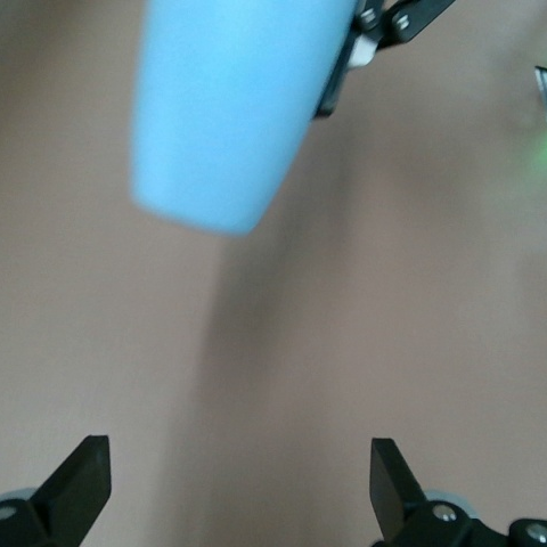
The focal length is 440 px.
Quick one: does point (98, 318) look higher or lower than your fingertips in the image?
higher
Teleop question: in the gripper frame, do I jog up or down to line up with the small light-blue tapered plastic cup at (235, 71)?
up
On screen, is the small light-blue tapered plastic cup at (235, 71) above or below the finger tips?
above
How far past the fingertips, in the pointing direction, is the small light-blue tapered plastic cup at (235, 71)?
4.3 centimeters
